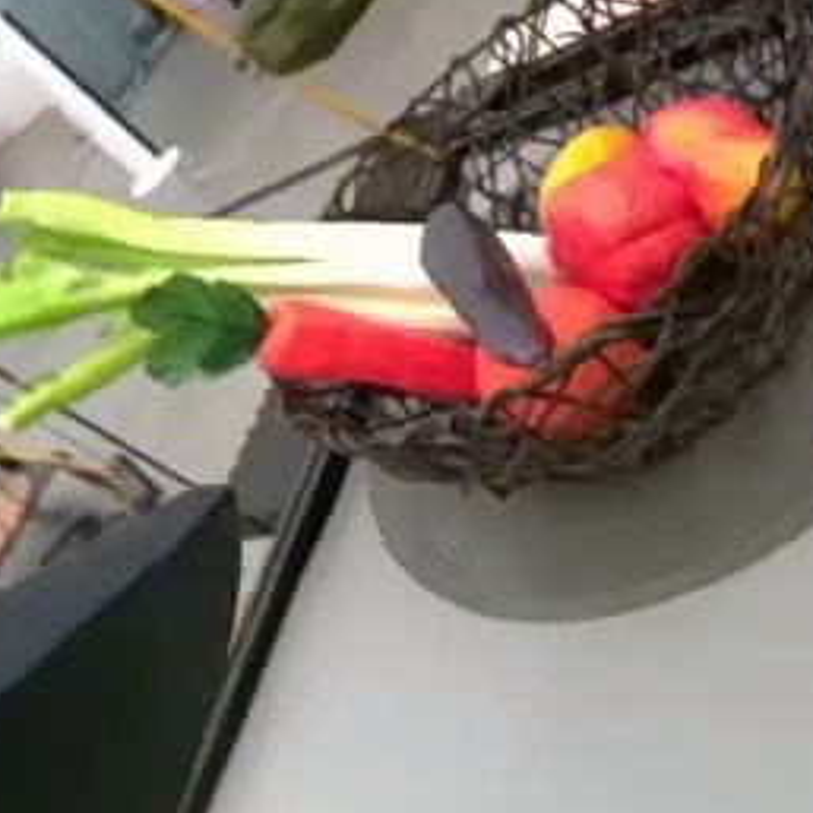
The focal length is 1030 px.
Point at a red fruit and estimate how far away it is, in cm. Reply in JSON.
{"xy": [621, 223], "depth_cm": 45.8}
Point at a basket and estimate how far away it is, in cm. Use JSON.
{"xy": [697, 17], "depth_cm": 53.8}
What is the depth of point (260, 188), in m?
3.834
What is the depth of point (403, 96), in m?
3.460
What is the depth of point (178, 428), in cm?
300.7
